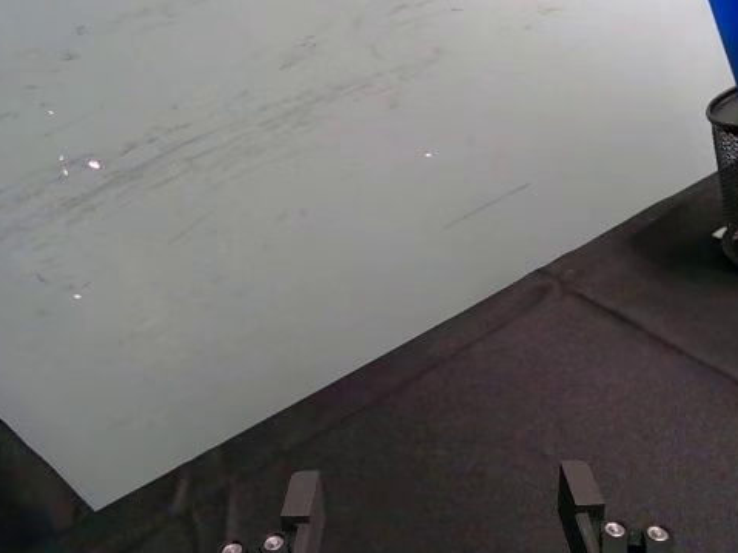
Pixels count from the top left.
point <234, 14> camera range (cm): 58.8
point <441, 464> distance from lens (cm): 33.1
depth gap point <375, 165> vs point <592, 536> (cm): 52.2
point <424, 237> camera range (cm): 71.8
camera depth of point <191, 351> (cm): 69.9
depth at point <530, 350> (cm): 38.1
